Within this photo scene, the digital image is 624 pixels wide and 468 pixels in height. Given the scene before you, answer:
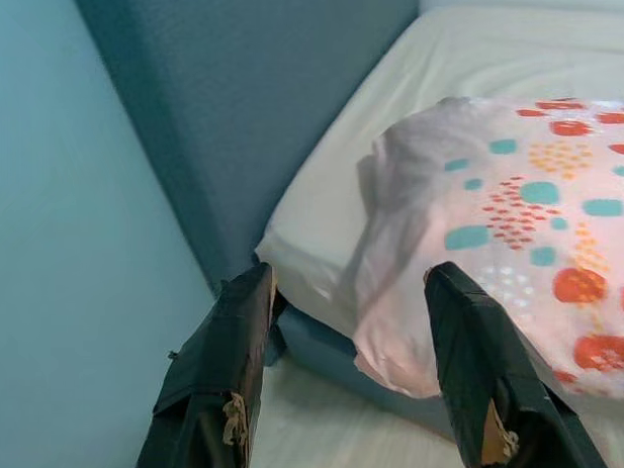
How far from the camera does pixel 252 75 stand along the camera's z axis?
0.524m

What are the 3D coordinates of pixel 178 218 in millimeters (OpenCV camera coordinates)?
(-197, -22, 607)

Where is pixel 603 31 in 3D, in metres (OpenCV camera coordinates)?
(0.601, -0.417, 0.848)

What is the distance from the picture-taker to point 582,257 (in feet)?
1.079

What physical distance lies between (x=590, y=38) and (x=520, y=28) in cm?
13.6

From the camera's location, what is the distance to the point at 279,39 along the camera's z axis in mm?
554

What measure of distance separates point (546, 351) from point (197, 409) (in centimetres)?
34.5

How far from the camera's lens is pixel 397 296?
1.293 feet

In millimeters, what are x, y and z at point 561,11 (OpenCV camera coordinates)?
(561, -499, 920)

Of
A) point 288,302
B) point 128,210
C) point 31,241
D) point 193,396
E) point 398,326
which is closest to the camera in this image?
point 193,396

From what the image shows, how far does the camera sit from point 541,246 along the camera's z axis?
340mm

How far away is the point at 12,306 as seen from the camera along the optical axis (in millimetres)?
434

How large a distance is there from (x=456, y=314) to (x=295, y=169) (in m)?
0.637

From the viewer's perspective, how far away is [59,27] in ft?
1.283

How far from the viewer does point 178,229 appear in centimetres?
62.3

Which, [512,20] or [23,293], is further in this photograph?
[512,20]

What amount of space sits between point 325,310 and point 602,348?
366mm

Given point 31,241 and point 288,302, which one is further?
point 288,302

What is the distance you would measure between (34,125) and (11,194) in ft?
0.232

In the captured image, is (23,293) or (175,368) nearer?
(175,368)

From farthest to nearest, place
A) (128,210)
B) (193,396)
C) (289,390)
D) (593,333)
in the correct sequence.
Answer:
(289,390) > (128,210) > (593,333) > (193,396)

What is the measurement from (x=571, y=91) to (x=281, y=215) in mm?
588

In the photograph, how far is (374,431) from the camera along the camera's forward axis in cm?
79.0
